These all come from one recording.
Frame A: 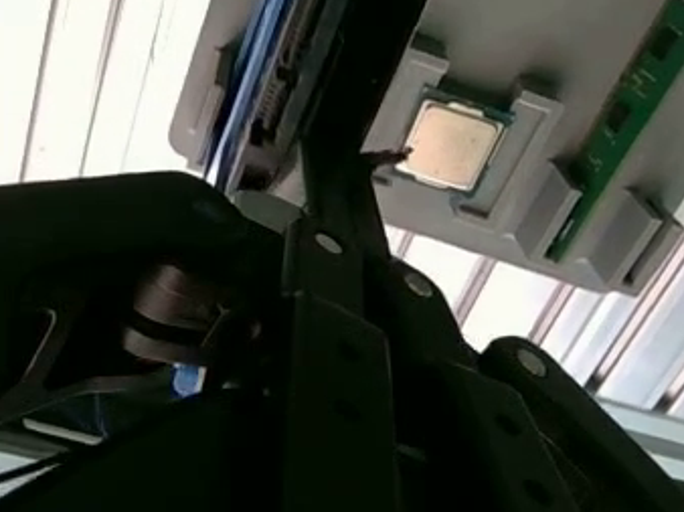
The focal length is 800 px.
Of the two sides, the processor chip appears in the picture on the right.
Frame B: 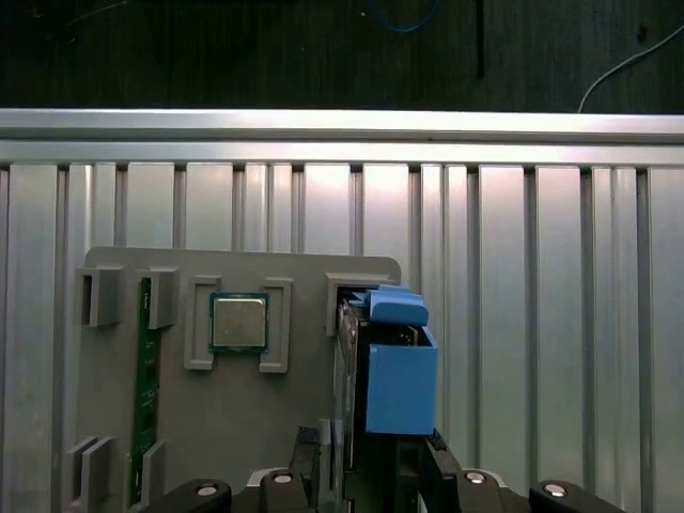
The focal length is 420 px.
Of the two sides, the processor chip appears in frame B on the left.
